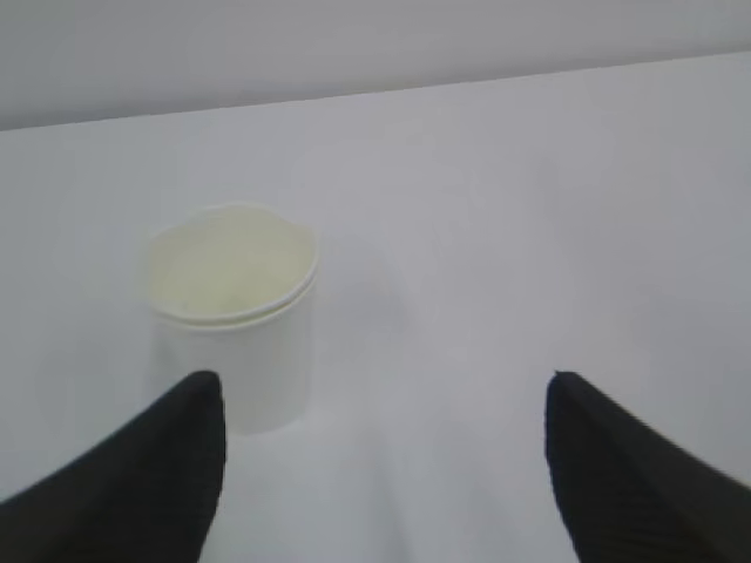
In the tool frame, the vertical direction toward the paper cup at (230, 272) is down.
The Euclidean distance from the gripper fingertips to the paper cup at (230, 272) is 155 millimetres.
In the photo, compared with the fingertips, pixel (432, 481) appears lower.
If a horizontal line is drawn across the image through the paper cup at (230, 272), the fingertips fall below it.
